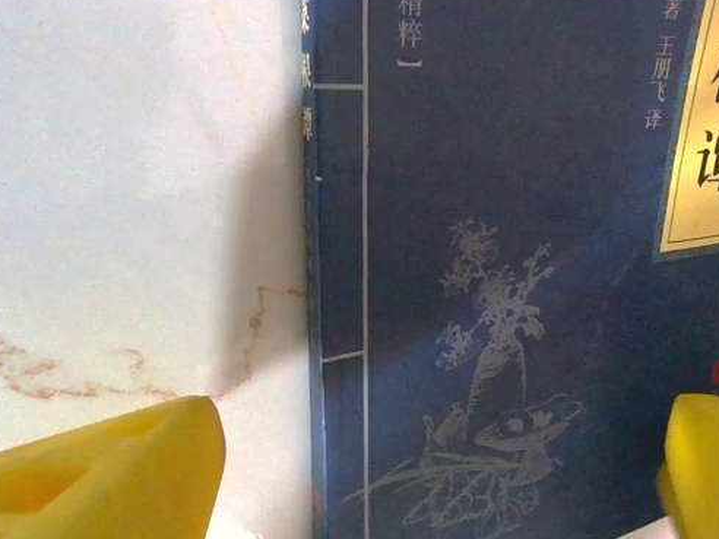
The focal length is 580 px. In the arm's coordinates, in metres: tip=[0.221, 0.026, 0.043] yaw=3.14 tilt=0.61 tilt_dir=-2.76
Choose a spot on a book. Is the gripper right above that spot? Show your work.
Book: at (551, 230)
Going straight down, the gripper lands at: (391, 378)
Gap right in the image ≈ 0.037 m
Gap up in the image ≈ 0.023 m
Image right, in the arm's axes = (cos(yaw), sin(yaw)) = (cos(3.14), sin(3.14)) = (-1.000, 0.002)
Image up, in the arm's axes = (-sin(yaw), cos(yaw)) = (-0.002, -1.000)
Move = gap right × image right + gap up × image up = 0.037 × (-1.000, 0.002) + 0.023 × (-0.002, -1.000) = (-0.037, -0.023) m
New position = tip + move = (0.221, 0.026) + (-0.037, -0.023) = (0.184, 0.003) m
Distance to move = √((-0.037)² + (-0.023)²) = 0.044 m
Lined up (within 0.02 m)? 0.044 ≥ 0.02, so no
